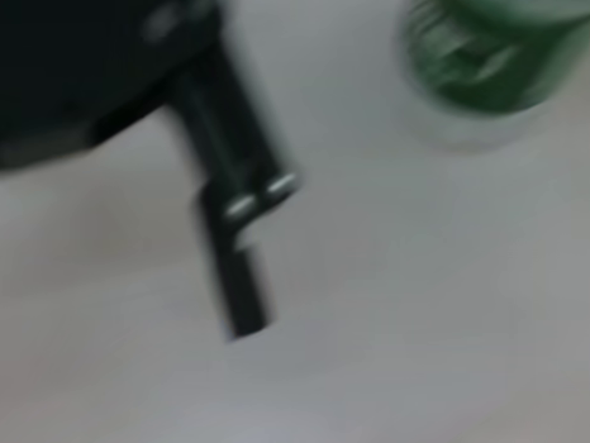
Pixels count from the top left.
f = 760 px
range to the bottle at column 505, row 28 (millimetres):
206
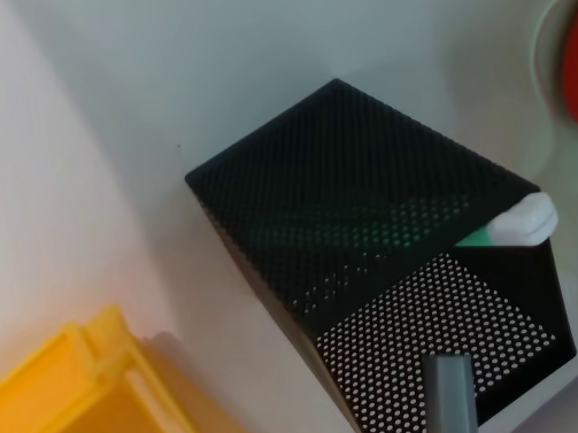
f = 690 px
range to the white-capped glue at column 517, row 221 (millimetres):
177
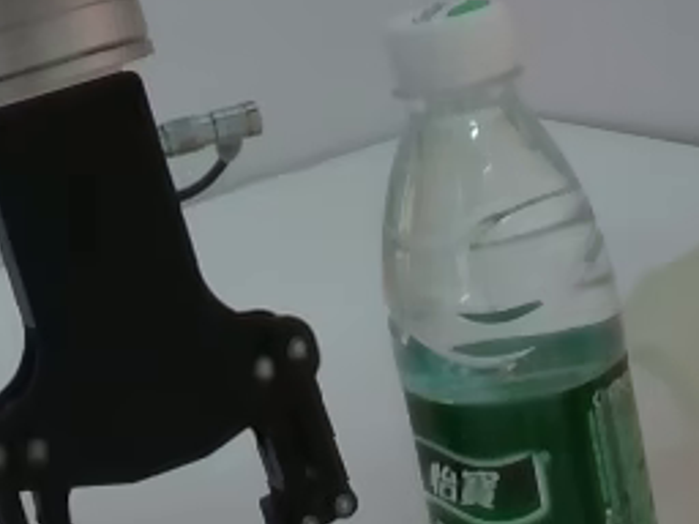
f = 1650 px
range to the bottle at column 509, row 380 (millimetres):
426
